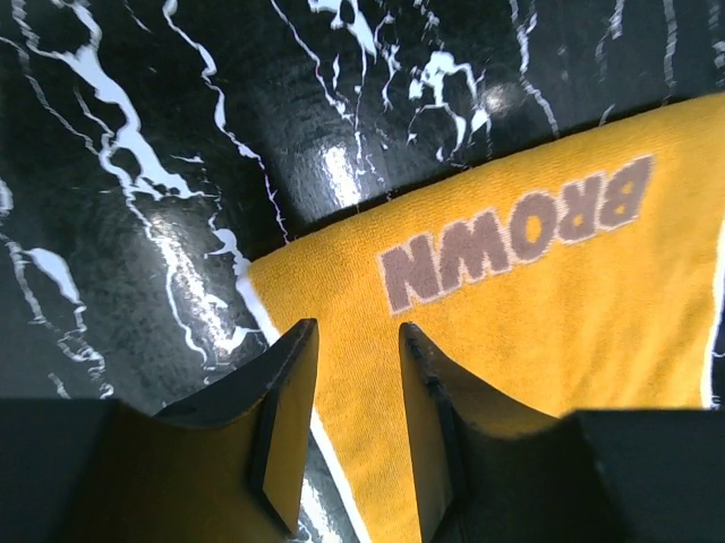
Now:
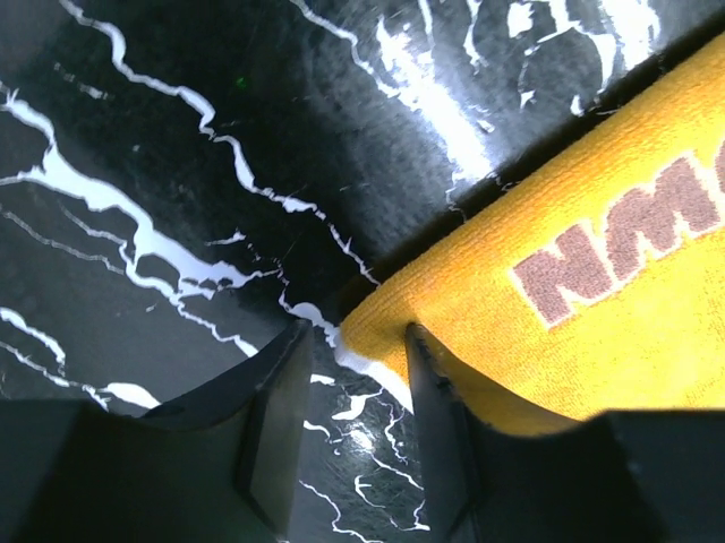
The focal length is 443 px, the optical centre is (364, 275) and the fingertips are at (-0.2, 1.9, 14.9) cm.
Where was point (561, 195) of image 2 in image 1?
[417, 208]
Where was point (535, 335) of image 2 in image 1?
[382, 316]
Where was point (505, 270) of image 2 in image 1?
[376, 256]
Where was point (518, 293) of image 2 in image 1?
[380, 279]
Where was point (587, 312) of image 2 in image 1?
[419, 309]
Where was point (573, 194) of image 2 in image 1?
[424, 210]
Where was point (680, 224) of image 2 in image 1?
[486, 261]
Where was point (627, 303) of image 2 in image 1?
[445, 310]
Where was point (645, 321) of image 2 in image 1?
[457, 329]
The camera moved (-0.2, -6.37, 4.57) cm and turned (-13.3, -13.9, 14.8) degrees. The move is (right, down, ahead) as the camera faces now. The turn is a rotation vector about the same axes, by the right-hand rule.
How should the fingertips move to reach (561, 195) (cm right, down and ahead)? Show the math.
Same point in image 1: (417, 208)
Lens distortion: small
Without the rotation = (417, 208) rotated by (13.3, 13.9, -14.8) degrees = (502, 62)
Parallax in y = 62 − 195 = -133 px
Pixels from centre = 62 − 275 = -213 px
Depth = (focal length × move down − pixels from centre × move ahead) ÷ parallax = (443 × (-6.37) − (-213) × 4.57) ÷ (-133) = (-2821.91 − (-973.41)) ÷ (-133) = -1848.5 ÷ (-133) = 13.9 cm
Right of the camera = (x − centre x) × depth ÷ focal length = (561 − 364) × 13.9 ÷ 443 = 6.2 cm
Down from the camera = (y − centre y) × depth ÷ focal length = (195 − 275) × 13.9 ÷ 443 = -2.5 cm
Offset = (right, down, depth) − fingertips = (6.2, -2.5, 13.9) − (-0.2, 1.9, 14.9) = (6.4, -4.4, -1.0) cm
Would the fingertips close on that exact spot? no
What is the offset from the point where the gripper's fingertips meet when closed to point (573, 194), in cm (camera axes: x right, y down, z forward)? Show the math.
Same point in image 1: (424, 210)
Lens distortion: small
Without the rotation = (424, 210) rotated by (13.3, 13.9, -14.8) degrees = (511, 61)
Parallax in y = 61 − 194 = -133 px
Pixels from centre = 61 − 275 = -214 px
Depth = (focal length × move down − pixels from centre × move ahead) ÷ parallax = (443 × (-6.37) − (-214) × 4.57) ÷ (-133) = (-2821.91 − (-977.98)) ÷ (-133) = -1843.93 ÷ (-133) = 13.9 cm
Right of the camera = (x − centre x) × depth ÷ focal length = (573 − 364) × 13.9 ÷ 443 = 6.6 cm
Down from the camera = (y − centre y) × depth ÷ focal length = (194 − 275) × 13.9 ÷ 443 = -2.5 cm
Offset = (right, down, depth) − fingertips = (6.6, -2.5, 13.9) − (-0.2, 1.9, 14.9) = (6.8, -4.4, -1.0) cm
Would the fingertips close on that exact spot? no
